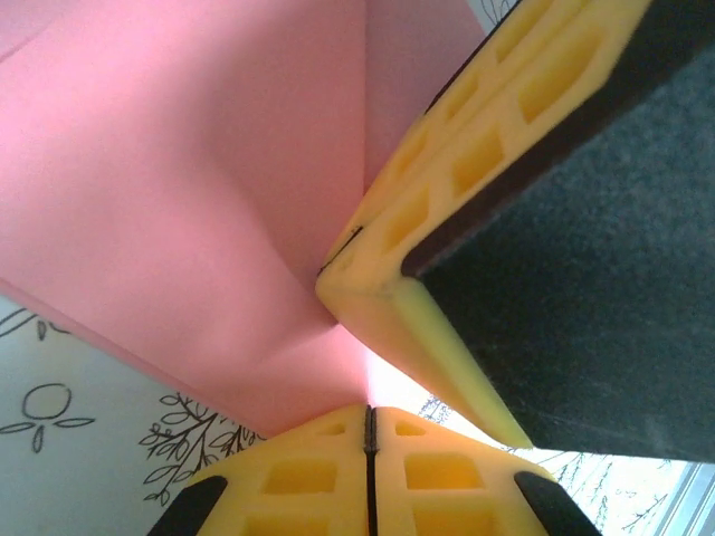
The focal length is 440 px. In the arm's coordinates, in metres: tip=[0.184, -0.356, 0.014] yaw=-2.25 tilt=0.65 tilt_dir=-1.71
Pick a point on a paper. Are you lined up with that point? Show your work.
Paper: pixel (190, 190)
Where the gripper would land if it went straight down: (365, 424)
Offset right in the image: about -0.034 m
Offset up in the image: about 0.051 m
Image right, in the arm's axes = (cos(yaw), sin(yaw)) = (cos(-2.25), sin(-2.25)) = (-0.628, -0.778)
Image up, in the arm's axes = (-sin(yaw), cos(yaw)) = (0.778, -0.628)
Move = offset right * image right + offset up * image up = -0.034 * (-0.628, -0.778) + 0.051 * (0.778, -0.628) = (0.061, -0.006) m
Target = tip + move = (0.184, -0.356) + (0.061, -0.006) = (0.245, -0.362) m
Distance to move = sqrt(0.061^2 + (-0.006)^2) = 0.061 m
Lined up (within 0.02 m)? 0.061 >= 0.02, so no
